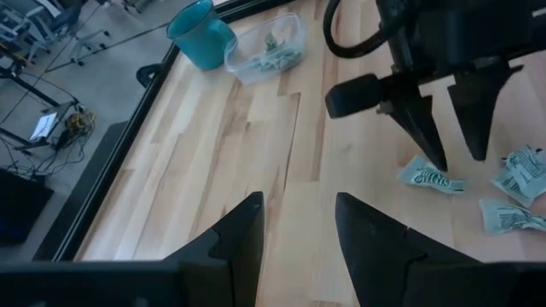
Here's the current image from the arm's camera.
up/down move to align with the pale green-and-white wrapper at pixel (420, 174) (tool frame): down: 58mm
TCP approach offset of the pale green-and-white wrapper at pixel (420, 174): 162mm
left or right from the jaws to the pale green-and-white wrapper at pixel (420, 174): right
